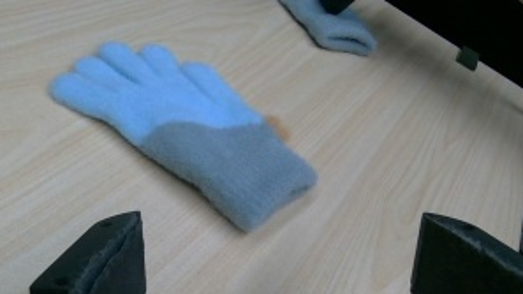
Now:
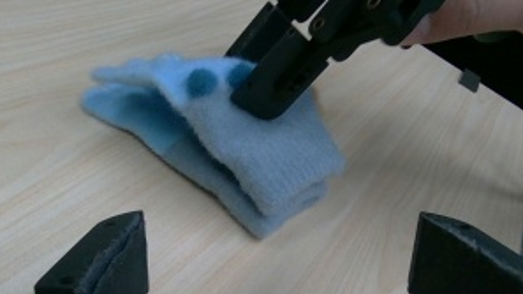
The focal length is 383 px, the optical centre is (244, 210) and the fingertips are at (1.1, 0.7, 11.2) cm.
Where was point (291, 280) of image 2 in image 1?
[279, 277]
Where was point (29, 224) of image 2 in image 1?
out of view
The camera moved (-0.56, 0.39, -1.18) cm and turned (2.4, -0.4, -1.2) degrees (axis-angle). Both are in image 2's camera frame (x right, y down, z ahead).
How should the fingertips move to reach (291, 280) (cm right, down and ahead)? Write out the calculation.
Match in image 1: (279, 277)
Lens distortion: small
With the camera's turn undone = (279, 277) rotated by (-2.4, 0.4, 1.2) degrees = (280, 294)
Parallax in y = 294 − 280 = 14 px
Pixels from centre = 294 − 210 = 84 px
Depth = (focal length × move down − pixels from centre × move ahead) / parallax = (383 × 0.39 − 84 × (-1.18)) / 14 = (149.37 − (-99.12)) / 14 = 248.49 / 14 = 17.7 cm
Right of the camera = (x − centre x) × depth / focal length = (291 − 244) × 17.7 / 383 = 2.2 cm
Down from the camera = (y − centre y) × depth / focal length = (280 − 210) × 17.7 / 383 = 3.2 cm
From the fingertips = (right, down, depth) − fingertips = (2.2, 3.2, 17.7) − (1.1, 0.7, 11.2) = (1.1, 2.5, 6.5) cm
Between the fingers? no
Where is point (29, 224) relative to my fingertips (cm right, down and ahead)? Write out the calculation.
Match in image 1: out of view, so can't triangulate
Estimated depth ≈ 15.0 cm
Right of the camera = (x − centre x) × depth / focal length = (29 − 244) × 15.0 / 383 = -8.4 cm
Down from the camera = (y − centre y) × depth / focal length = (224 − 210) × 15.0 / 383 = 0.5 cm
From the fingertips = (right, down, depth) − fingertips = (-8.4, 0.5, 15.0) − (1.1, 0.7, 11.2) = (-9.5, -0.2, 3.8) cm
Between the fingers? no
